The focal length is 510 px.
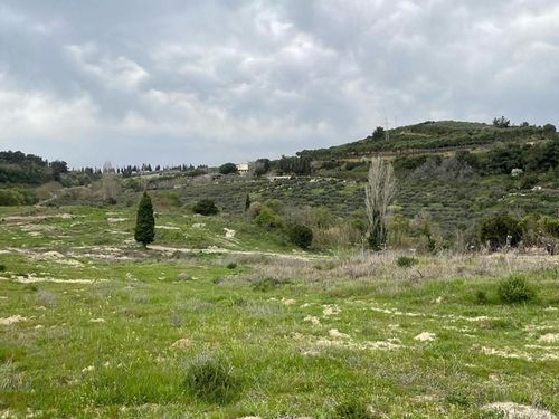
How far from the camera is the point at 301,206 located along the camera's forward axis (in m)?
79.7

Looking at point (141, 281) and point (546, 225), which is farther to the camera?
point (546, 225)

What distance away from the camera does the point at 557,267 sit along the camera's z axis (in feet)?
71.4

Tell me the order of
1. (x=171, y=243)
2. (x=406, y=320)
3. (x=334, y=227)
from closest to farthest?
(x=406, y=320) < (x=171, y=243) < (x=334, y=227)

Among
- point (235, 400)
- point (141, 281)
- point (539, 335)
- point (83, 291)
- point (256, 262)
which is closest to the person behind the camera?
point (235, 400)

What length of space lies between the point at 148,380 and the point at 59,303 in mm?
10840

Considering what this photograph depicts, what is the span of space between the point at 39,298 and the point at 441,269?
16.5 meters

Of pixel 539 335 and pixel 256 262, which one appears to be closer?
pixel 539 335

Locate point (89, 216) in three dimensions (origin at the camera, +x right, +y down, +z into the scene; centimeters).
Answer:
(-2291, 82, 6289)

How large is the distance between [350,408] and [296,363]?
8.71 feet

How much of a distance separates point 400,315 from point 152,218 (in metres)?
34.3

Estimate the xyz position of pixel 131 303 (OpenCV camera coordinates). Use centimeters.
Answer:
(-500, 318, 1751)

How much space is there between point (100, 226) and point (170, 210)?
1875cm

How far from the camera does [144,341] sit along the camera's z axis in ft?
36.2

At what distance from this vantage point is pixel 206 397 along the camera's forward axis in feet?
23.8

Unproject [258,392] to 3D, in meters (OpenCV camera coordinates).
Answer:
(-0.30, 2.64, 7.41)

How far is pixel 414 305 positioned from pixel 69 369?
12.1 m

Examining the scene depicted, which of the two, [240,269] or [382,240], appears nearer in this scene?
[240,269]

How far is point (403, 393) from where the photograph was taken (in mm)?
7482

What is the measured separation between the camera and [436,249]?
40446 mm

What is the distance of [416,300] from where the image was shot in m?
18.5

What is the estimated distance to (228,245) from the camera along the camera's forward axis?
2026 inches

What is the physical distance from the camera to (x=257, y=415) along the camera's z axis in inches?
253
